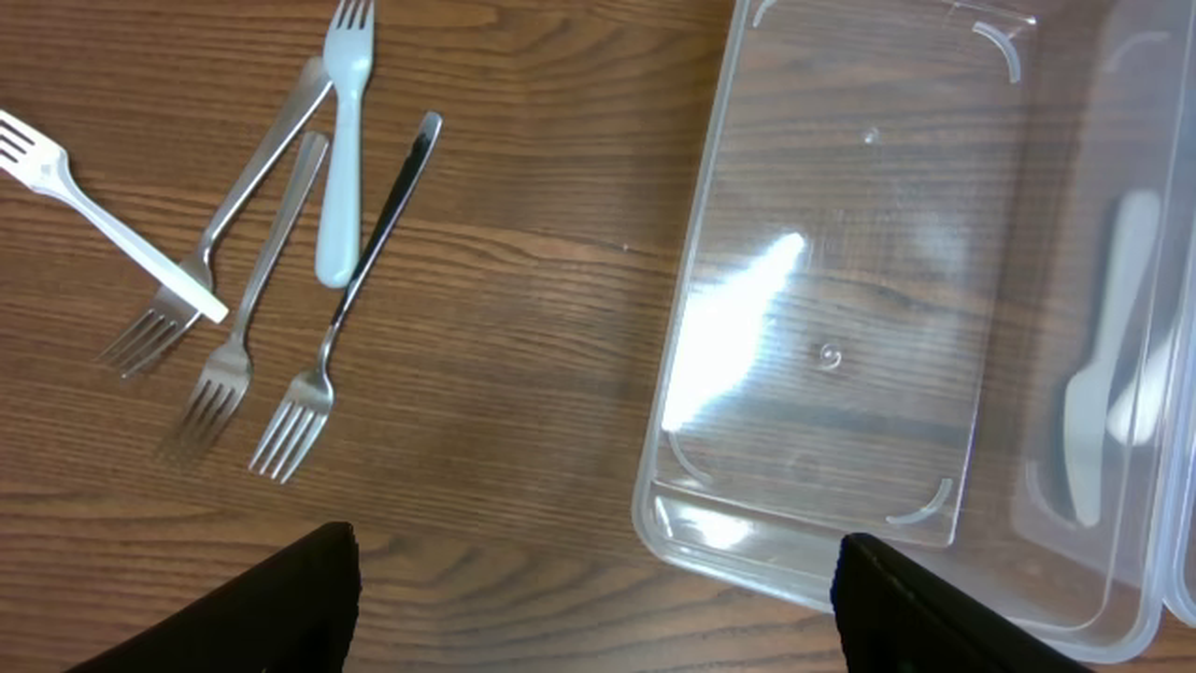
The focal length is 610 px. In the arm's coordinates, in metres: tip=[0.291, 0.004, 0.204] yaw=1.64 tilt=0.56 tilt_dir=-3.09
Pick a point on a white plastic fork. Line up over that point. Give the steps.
White plastic fork: at (350, 28)
Spot straight below the gripper: (591, 451)
Gap right in the picture ≈ -0.130 m
Gap up in the picture ≈ 0.220 m
Picture right, in the arm's axes = (cos(yaw), sin(yaw)) = (cos(1.64), sin(1.64)) = (-0.069, 0.998)
Picture up, in the arm's axes = (-sin(yaw), cos(yaw)) = (-0.998, -0.069)
Move = gap right × picture right + gap up × picture up = -0.130 × (-0.069, 0.998) + 0.220 × (-0.998, -0.069) = (-0.211, -0.145) m
New position = tip + move = (0.291, 0.004) + (-0.211, -0.145) = (0.080, -0.141) m
Distance to move = √((-0.211)² + (-0.145)²) = 0.256 m
Lined up already (within 0.02 m)? 0.256 ≥ 0.02, so no
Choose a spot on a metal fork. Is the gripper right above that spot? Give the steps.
Metal fork: at (301, 417)
Spot straight below the gripper: (591, 451)
Gap right in the picture ≈ -0.146 m
Gap up in the picture ≈ 0.015 m
Picture right, in the arm's axes = (cos(yaw), sin(yaw)) = (cos(1.64), sin(1.64)) = (-0.069, 0.998)
Picture up, in the arm's axes = (-sin(yaw), cos(yaw)) = (-0.998, -0.069)
Move = gap right × picture right + gap up × picture up = -0.146 × (-0.069, 0.998) + 0.015 × (-0.998, -0.069) = (-0.005, -0.147) m
New position = tip + move = (0.291, 0.004) + (-0.005, -0.147) = (0.286, -0.143) m
Distance to move = √((-0.005)² + (-0.147)²) = 0.147 m
Lined up (within 0.02 m)? 0.147 ≥ 0.02, so no
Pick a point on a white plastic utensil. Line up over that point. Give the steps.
White plastic utensil: at (1135, 227)
Spot straight below the gripper: (591, 451)
Gap right in the picture ≈ 0.287 m
Gap up in the picture ≈ 0.119 m
Picture right, in the arm's axes = (cos(yaw), sin(yaw)) = (cos(1.64), sin(1.64)) = (-0.069, 0.998)
Picture up, in the arm's axes = (-sin(yaw), cos(yaw)) = (-0.998, -0.069)
Move = gap right × picture right + gap up × picture up = 0.287 × (-0.069, 0.998) + 0.119 × (-0.998, -0.069) = (-0.139, 0.278) m
New position = tip + move = (0.291, 0.004) + (-0.139, 0.278) = (0.152, 0.282) m
Distance to move = √((-0.139)² + 0.278²) = 0.311 m
Lined up already (within 0.02 m)? 0.311 ≥ 0.02, so no
